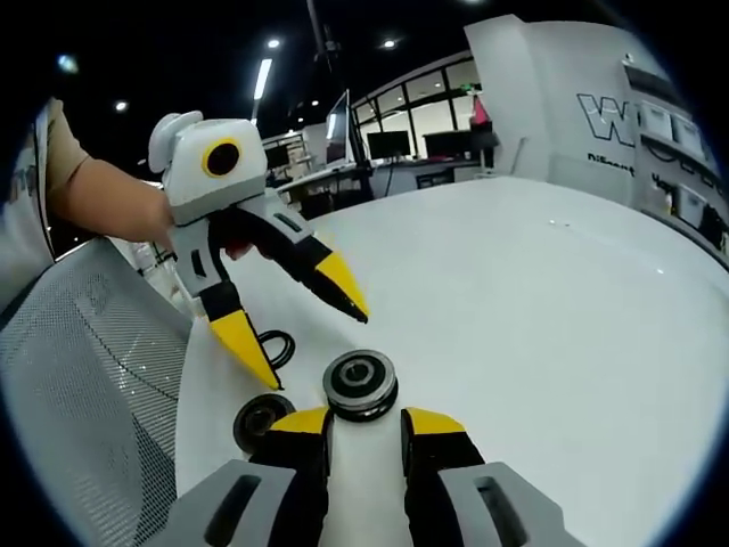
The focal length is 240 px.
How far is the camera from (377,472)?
0.095 metres

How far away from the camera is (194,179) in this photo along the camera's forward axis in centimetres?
10.1

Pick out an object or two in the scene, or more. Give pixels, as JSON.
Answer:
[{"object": "sleeve", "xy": [62, 146]}]

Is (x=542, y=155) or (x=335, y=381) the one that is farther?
(x=542, y=155)

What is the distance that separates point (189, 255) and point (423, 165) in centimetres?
192.6

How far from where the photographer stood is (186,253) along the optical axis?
119 millimetres

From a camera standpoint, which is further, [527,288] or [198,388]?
[527,288]

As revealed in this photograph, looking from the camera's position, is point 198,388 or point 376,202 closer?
point 198,388

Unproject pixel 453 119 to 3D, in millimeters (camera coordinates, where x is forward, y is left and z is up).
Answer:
(2472, -1148, 2262)

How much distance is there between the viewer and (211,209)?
0.128 meters

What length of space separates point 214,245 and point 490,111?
2421 millimetres

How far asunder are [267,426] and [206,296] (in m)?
0.080

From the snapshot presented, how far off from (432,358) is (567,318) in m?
0.126

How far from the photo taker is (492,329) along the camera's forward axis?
0.162m

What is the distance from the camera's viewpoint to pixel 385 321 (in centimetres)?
19.4

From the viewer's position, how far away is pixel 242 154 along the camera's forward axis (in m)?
0.117

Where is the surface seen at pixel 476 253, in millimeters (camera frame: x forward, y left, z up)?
(266, -131, 43)

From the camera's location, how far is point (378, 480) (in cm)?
9.1
